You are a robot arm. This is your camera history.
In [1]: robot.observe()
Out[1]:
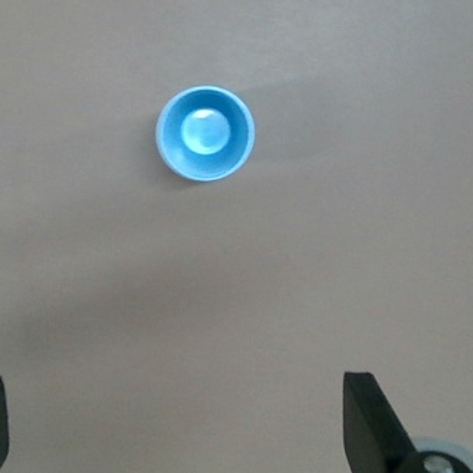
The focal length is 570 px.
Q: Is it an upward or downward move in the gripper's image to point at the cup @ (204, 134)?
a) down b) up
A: b
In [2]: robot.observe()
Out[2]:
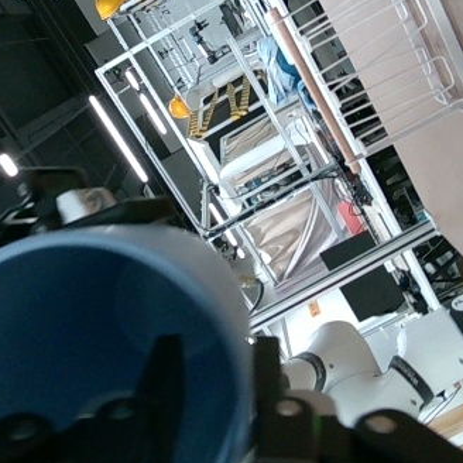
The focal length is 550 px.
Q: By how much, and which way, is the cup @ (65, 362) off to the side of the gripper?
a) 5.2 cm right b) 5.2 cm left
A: b
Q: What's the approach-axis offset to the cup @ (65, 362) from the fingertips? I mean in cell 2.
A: 2.0 cm
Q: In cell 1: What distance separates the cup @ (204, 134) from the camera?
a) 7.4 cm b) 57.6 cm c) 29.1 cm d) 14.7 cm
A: b
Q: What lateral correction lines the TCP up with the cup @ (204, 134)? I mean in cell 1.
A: 0.6 cm right
